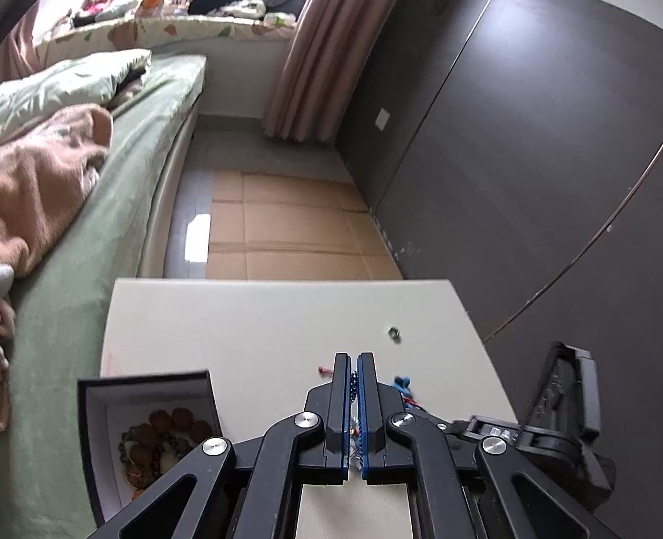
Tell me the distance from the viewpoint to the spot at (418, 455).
6.1 centimeters

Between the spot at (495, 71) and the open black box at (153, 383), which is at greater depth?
The spot at (495, 71)

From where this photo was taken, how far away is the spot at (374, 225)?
126.3 centimeters

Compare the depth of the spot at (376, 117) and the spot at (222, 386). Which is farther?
The spot at (376, 117)

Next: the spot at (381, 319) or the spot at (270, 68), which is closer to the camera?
The spot at (381, 319)

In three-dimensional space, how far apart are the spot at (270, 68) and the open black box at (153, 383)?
160.5 centimeters

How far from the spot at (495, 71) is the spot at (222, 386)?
100.2 centimeters

